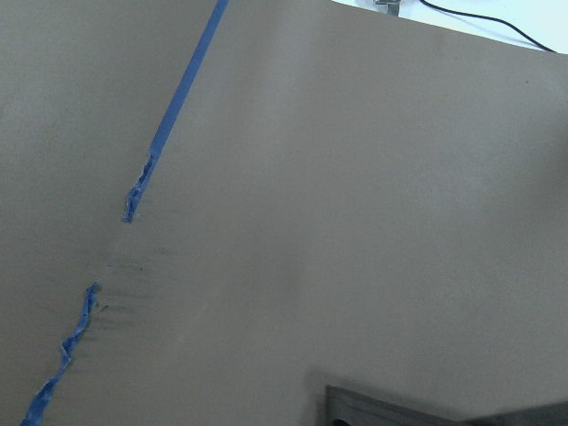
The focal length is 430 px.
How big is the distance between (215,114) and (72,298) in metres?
0.17

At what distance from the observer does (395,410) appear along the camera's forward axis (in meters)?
0.26

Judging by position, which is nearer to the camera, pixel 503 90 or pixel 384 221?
pixel 384 221

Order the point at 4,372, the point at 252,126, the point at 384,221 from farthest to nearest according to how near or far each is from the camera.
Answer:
the point at 252,126, the point at 384,221, the point at 4,372

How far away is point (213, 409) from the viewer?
0.25m

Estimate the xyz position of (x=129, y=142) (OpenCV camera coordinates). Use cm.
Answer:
(-11.6, -5.3, 32.3)

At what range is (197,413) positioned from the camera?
25.1 cm

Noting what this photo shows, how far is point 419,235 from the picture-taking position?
0.31 m

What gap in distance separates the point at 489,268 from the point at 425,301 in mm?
55

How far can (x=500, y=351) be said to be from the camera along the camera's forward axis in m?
0.28

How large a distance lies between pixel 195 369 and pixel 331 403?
8.5cm

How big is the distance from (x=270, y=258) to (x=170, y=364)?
0.300ft

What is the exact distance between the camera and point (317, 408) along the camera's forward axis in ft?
0.84

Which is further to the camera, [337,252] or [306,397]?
[337,252]

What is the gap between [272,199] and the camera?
31.1 centimetres

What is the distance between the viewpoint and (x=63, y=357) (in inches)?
10.18

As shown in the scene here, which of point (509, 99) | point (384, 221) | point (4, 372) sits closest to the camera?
point (4, 372)

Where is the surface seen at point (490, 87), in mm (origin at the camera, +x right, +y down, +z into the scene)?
(178, -108, 368)

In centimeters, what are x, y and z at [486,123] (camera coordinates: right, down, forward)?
(16.7, -7.4, 35.2)

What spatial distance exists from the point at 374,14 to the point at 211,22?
0.15 meters

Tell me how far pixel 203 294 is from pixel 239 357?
4.7 centimetres

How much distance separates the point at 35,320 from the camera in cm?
26.6
